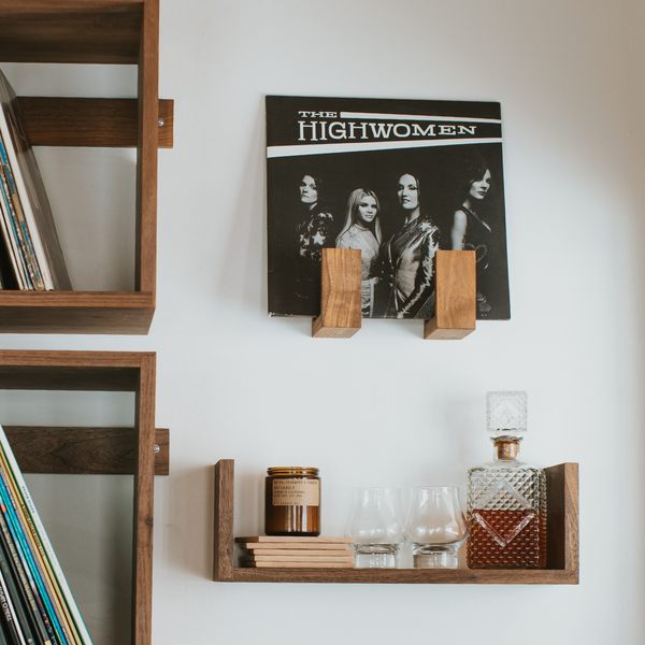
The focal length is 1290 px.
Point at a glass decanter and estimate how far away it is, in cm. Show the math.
Position in the image: (505, 495)
Edges: (505, 393), (505, 568)
Span in the image = 568 − 393 = 175 px
Real span ≈ 22.6 cm
Depth = focal length × real span / span in the image = 1290 × 22.6 / 175 = 166.6 cm
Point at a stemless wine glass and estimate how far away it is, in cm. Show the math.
Position in the image: (434, 527)
Edges: (434, 486), (435, 567)
Span in the image = √((435 − 434)² + (567 − 486)²) = 81 px
Real span ≈ 10.3 cm
Depth = focal length × real span / span in the image = 1290 × 10.3 / 81 = 164.0 cm
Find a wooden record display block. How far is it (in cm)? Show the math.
Position in the image: (454, 296)
Edges: (448, 339), (459, 251)
Span in the image = √((459 − 448)² + (339 − 251)²) = 89 px
Real span ≈ 11.6 cm
Depth = focal length × real span / span in the image = 1290 × 11.6 / 89 = 168.1 cm
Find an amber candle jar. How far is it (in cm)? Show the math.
Position in the image: (292, 501)
Edges: (291, 534), (292, 467)
Span in the image = √((292 − 291)² + (534 − 467)²) = 67 px
Real span ≈ 8.6 cm
Depth = focal length × real span / span in the image = 1290 × 8.6 / 67 = 165.6 cm
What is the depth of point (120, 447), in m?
1.69
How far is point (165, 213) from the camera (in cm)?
177.4
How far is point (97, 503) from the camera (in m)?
1.68
